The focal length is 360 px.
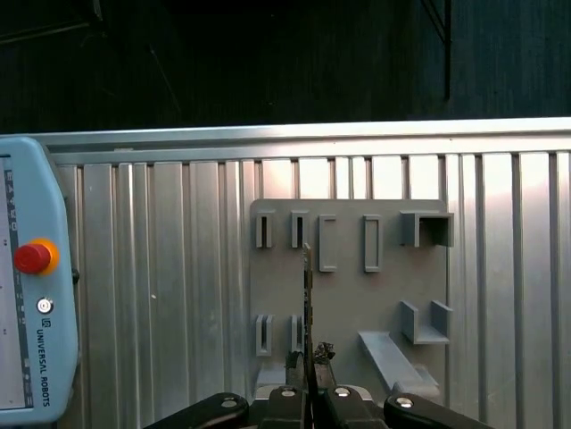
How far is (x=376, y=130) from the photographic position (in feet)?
1.251

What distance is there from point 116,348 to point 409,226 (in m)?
0.342

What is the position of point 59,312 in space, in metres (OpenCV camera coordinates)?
(-0.228, 0.094, 0.354)

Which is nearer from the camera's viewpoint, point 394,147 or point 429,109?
point 394,147

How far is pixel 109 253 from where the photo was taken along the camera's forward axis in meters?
0.388

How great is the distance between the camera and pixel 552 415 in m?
0.378

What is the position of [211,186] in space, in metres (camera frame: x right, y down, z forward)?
(-0.079, -0.036, 0.386)

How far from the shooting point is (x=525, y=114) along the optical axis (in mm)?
1224

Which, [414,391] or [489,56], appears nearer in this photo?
[414,391]

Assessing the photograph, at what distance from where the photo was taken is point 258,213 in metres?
0.356

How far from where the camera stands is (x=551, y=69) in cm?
122.6

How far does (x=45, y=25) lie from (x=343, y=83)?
3.410 ft

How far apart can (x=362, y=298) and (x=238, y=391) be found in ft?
0.557

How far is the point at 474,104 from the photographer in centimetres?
122.0

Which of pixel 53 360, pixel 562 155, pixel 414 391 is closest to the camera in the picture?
pixel 414 391

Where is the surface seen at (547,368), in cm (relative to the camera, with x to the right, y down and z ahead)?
(28.4, 16.1, 37.8)

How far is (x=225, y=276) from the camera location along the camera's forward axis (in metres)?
0.385

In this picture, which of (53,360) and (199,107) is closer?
(53,360)

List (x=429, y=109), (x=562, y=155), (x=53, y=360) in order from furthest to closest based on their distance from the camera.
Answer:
(x=429, y=109) → (x=562, y=155) → (x=53, y=360)

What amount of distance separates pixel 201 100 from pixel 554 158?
1.091m

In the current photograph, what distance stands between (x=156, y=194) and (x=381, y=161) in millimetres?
248

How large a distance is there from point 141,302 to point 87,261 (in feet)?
0.245

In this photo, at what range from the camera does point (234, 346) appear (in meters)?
0.386
